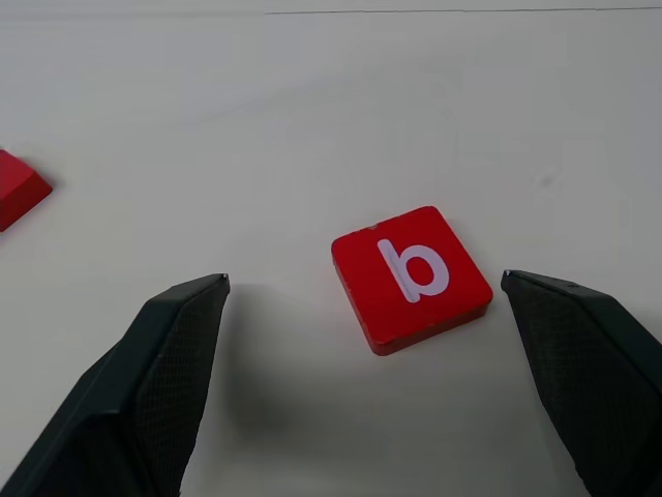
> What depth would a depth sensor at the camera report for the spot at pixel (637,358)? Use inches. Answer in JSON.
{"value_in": 2.4}
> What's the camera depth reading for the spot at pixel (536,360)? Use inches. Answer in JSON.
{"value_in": 3.3}
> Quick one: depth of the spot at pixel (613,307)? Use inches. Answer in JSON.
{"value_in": 2.8}
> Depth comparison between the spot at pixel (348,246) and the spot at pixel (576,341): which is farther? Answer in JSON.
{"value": "spot at pixel (348,246)"}
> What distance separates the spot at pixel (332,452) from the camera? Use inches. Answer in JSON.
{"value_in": 3.7}
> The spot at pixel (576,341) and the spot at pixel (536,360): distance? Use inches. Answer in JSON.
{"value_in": 0.6}
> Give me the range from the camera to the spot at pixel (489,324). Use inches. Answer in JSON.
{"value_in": 4.3}
